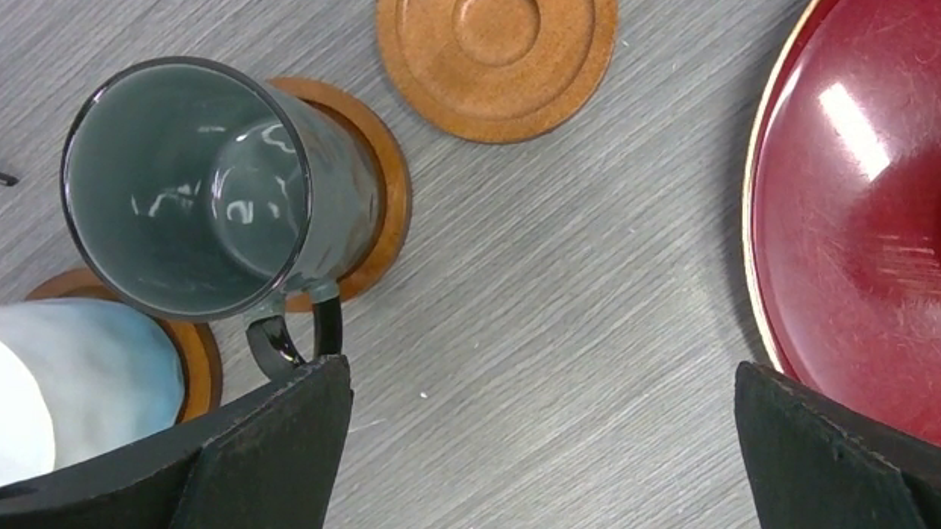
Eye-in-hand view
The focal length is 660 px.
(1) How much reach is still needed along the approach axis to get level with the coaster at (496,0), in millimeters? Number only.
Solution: 210
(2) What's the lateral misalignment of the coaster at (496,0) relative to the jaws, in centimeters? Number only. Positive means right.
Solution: -2.2
